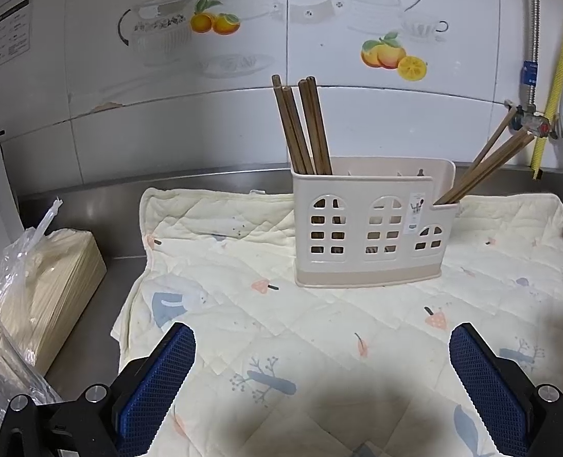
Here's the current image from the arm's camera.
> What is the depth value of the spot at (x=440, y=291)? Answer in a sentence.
The camera is 13.7 in from the spot at (x=440, y=291).
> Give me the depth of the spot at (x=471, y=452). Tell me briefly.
6.7 in.
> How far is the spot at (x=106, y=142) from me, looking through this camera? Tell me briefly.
16.0 in from the camera.
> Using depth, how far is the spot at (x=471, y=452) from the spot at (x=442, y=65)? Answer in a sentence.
They're about 18.7 in apart.
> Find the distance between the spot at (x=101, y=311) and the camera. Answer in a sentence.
The camera is 14.1 in from the spot at (x=101, y=311).
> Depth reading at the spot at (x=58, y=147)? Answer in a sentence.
The camera is 15.7 in from the spot at (x=58, y=147).
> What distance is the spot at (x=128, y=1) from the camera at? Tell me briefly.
Looks like 12.2 in.
